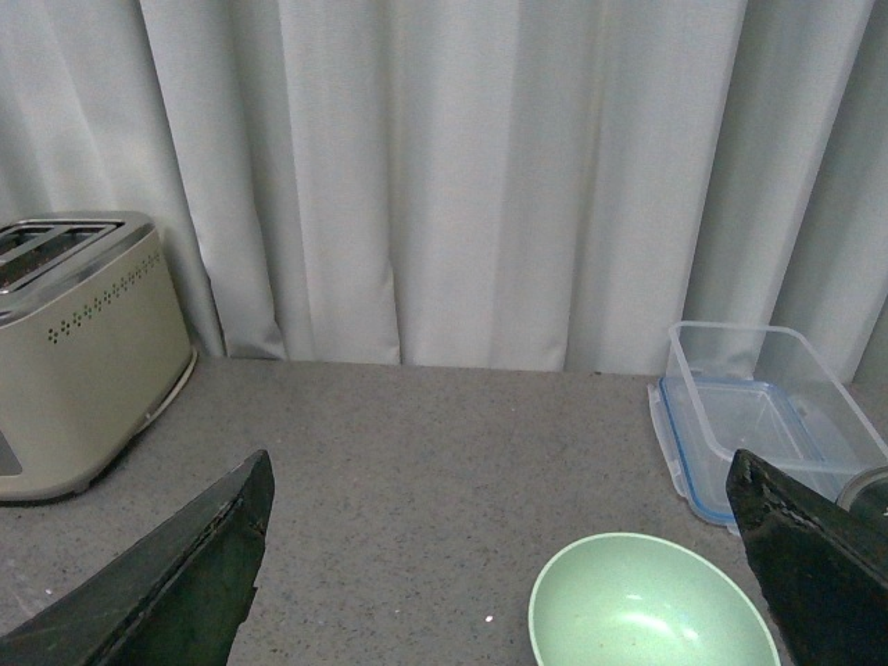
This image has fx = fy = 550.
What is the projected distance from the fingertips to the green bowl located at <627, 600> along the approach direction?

15.7 centimeters more.

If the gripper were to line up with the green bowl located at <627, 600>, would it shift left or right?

Right for the green bowl located at <627, 600>.

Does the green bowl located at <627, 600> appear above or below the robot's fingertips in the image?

The green bowl located at <627, 600> appears below the robot's fingertips in the image.

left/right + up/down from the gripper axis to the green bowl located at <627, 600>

Move the gripper 11.5 centimeters to the right and 26.6 centimeters down.

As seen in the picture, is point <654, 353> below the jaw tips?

No.

